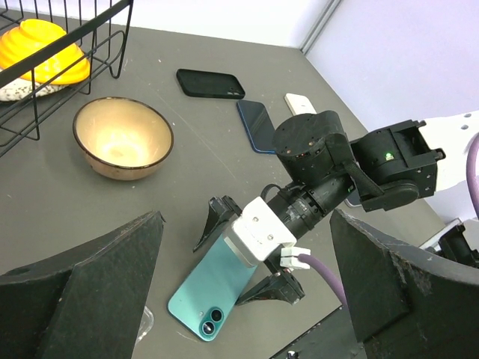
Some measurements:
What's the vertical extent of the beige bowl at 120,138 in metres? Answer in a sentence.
The beige bowl at 120,138 stands 0.065 metres high.

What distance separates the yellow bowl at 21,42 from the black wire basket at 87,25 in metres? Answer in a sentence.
Between the yellow bowl at 21,42 and the black wire basket at 87,25, the distance is 0.120 metres.

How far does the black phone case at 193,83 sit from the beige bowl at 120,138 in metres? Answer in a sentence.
A straight line from the beige bowl at 120,138 to the black phone case at 193,83 would be 0.246 metres long.

